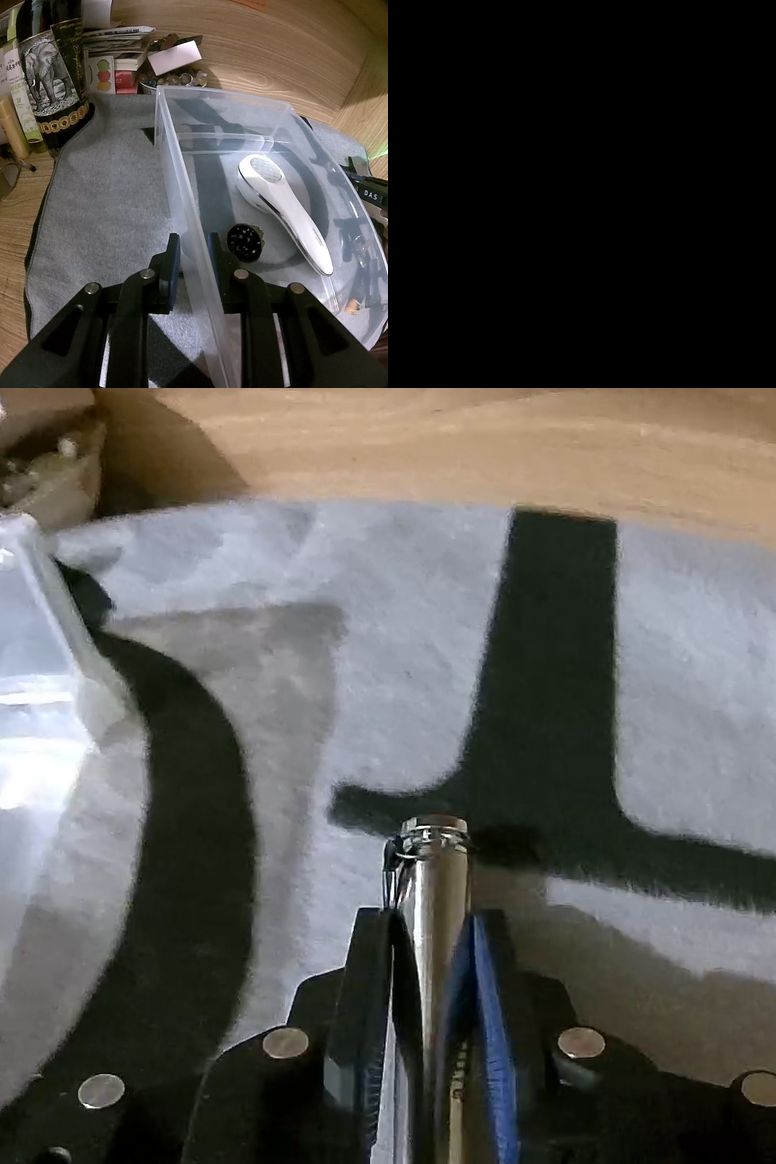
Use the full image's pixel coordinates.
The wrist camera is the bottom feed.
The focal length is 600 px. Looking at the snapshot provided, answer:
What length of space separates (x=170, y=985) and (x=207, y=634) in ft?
0.394

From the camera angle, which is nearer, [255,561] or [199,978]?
[199,978]

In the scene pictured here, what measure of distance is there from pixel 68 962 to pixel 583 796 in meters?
0.142

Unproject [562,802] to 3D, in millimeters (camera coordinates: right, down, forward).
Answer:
(45, 7, 148)

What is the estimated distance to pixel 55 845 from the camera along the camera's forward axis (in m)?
0.155

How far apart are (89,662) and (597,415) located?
0.229m

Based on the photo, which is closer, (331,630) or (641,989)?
(641,989)

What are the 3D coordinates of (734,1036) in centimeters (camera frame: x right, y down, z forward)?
(7.8, 5.9, 10.9)

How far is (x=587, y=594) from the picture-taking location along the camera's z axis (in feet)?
0.613

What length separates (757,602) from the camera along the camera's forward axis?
16.9 centimetres

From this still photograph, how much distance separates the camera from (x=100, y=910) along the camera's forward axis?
14.3 cm

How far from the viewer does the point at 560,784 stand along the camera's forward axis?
151 mm

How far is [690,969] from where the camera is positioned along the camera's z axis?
0.119 m

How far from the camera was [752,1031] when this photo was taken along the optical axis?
0.108 m

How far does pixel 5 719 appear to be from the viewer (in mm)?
178

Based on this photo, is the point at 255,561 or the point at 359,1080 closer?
the point at 359,1080

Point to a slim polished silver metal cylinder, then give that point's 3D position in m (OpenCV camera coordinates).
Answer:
[432, 1015], at (0.007, 0.042, 0.099)

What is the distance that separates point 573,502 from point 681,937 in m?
0.218

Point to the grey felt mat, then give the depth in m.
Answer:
[730,648], 0.166 m
